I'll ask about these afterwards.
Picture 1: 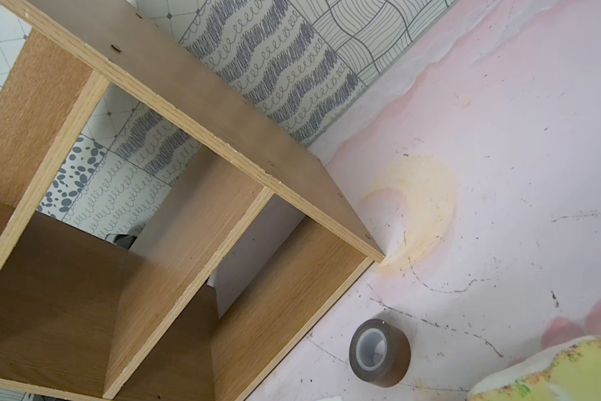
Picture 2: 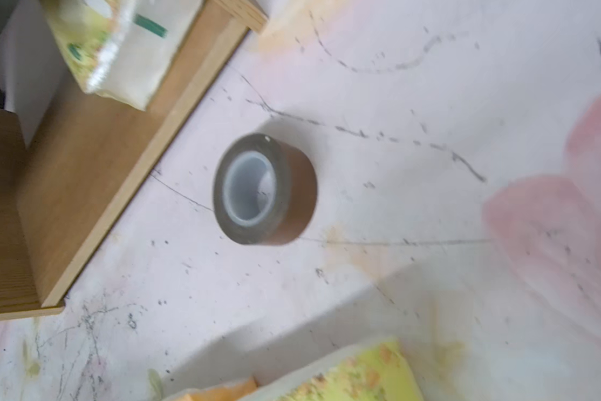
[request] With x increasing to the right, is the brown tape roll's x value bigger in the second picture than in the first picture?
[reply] no
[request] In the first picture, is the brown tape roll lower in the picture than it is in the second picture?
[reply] yes
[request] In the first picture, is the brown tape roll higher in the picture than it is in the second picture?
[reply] no
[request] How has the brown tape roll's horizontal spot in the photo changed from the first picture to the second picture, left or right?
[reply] left
